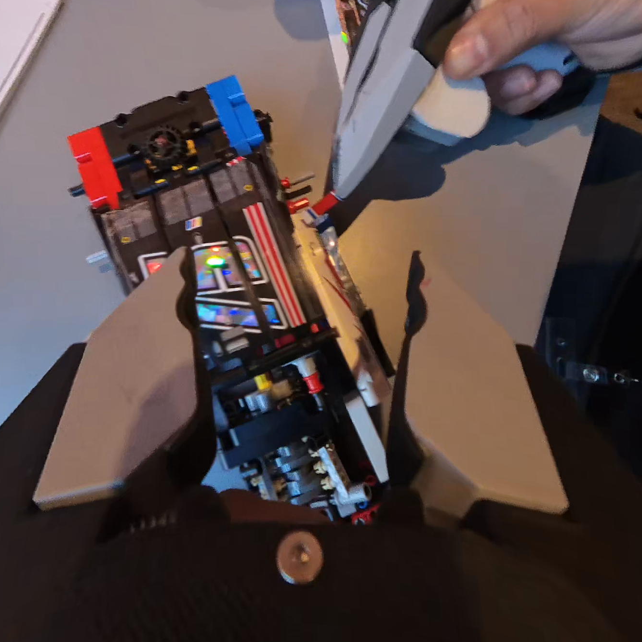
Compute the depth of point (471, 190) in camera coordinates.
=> 9.3 inches
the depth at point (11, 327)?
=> 8.6 inches
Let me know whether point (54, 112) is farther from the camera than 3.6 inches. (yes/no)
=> yes
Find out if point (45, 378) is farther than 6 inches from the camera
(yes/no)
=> no
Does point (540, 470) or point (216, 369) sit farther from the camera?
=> point (216, 369)
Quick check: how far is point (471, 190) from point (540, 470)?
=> 8.1 inches
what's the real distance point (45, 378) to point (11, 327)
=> 7.3 inches
